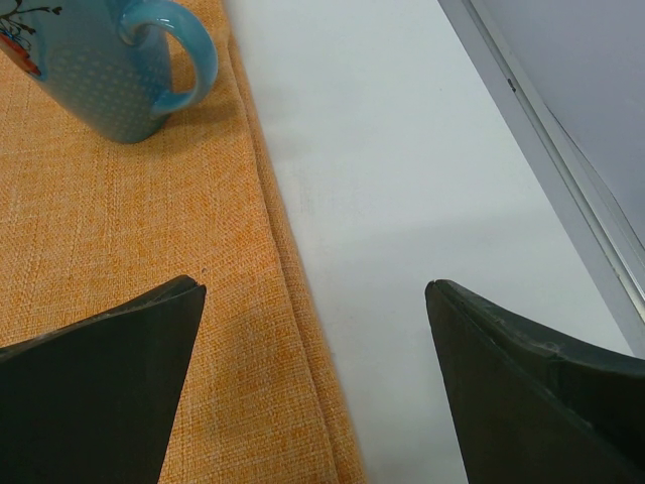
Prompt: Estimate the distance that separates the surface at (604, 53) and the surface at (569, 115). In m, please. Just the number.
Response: 0.047

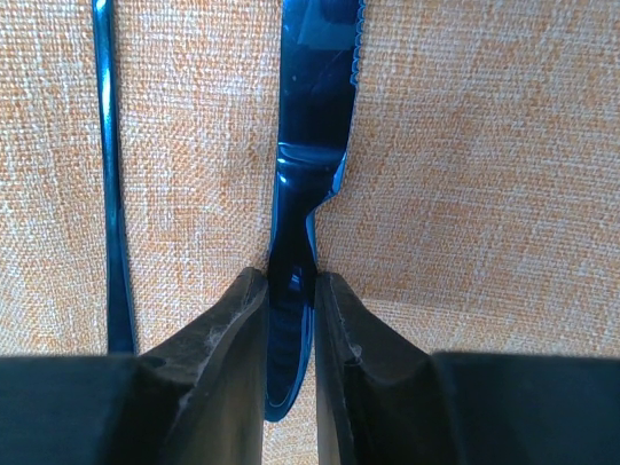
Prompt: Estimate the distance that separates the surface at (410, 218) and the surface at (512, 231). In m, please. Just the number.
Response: 0.033

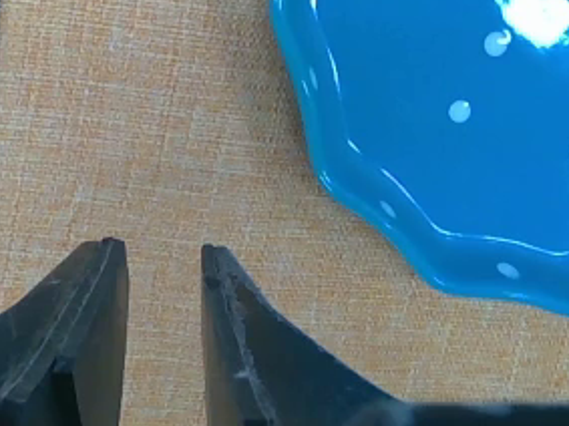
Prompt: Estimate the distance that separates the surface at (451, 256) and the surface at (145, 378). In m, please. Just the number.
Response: 0.105

